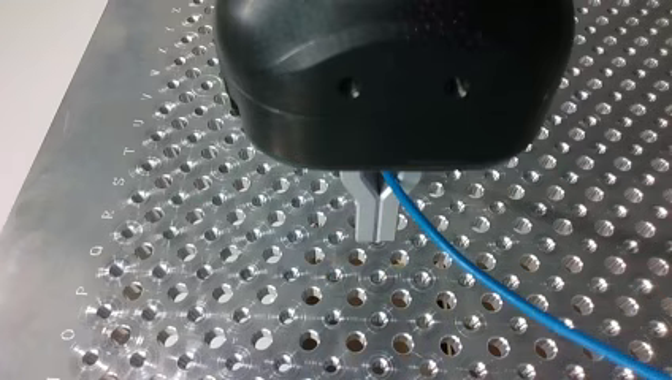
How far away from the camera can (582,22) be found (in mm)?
318

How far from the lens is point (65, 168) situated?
0.25 meters

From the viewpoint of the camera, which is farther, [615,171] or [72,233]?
[615,171]

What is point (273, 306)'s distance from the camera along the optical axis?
214 mm

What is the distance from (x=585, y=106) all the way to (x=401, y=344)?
0.584 ft

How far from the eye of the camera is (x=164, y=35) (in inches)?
12.17

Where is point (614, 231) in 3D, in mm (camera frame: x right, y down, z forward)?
(132, 13, 234)

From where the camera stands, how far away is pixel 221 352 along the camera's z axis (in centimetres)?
20.4

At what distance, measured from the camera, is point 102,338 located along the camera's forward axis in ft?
0.68

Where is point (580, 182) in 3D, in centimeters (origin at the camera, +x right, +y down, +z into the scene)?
(12.4, -1.1, 25.0)

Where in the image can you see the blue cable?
(466, 265)

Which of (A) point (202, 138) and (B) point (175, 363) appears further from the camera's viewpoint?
(A) point (202, 138)

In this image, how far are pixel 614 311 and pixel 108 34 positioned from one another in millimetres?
327

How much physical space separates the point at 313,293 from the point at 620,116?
20.1 cm

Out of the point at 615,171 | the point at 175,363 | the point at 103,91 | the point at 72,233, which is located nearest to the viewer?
the point at 175,363

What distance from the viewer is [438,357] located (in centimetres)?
20.3

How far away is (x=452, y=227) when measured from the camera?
236 mm
